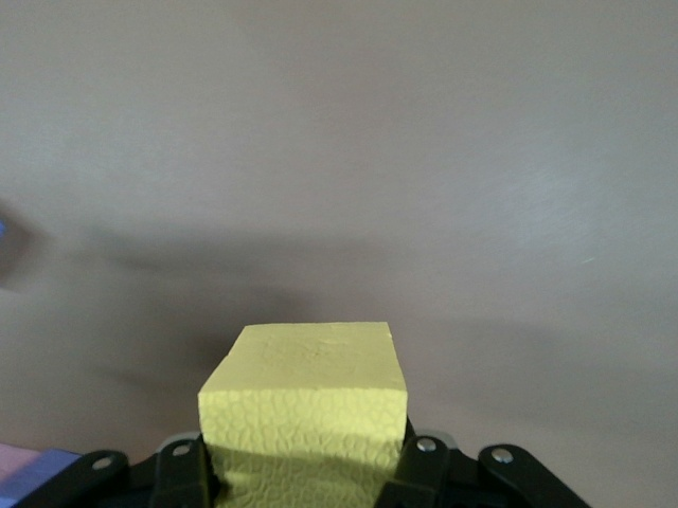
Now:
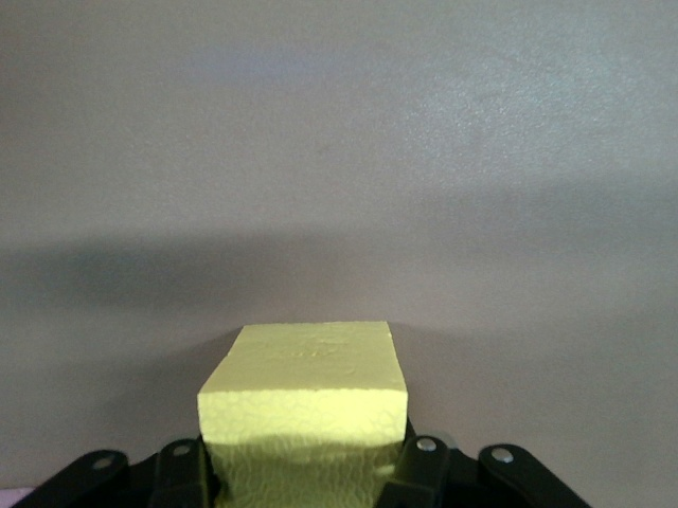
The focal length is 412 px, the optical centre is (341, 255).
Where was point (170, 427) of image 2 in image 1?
[83, 435]
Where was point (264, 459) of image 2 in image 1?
moved
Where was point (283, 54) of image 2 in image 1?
[171, 282]
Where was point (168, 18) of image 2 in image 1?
[126, 254]
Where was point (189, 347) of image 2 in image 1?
[101, 399]
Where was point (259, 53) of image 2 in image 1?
[160, 279]
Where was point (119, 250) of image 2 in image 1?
[81, 346]
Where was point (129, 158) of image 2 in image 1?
[96, 308]
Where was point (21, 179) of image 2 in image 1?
[48, 304]
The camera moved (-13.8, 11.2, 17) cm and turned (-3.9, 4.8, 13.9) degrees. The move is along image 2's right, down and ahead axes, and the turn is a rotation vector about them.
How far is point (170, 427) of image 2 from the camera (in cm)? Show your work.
Same point in image 1: (83, 435)
Lens distortion: small
With the camera's turn undone = (83, 435) rotated by (3.9, -4.8, -13.9) degrees = (92, 472)
Disparity in x = 92 - 170 = -78 px
Pixels from centre = 92 - 341 = -249 px
Depth = (focal length × move right - pixels from centre × move ahead) / disparity = (412 × (-13.8) - (-249) × 17) / (-78) = (-5685.6 - (-4233)) / (-78) = -1452.6 / (-78) = 18.6 cm
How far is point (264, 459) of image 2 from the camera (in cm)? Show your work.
Same point in image 1: it moved, so can't triangulate
Depth ≈ 10.9 cm
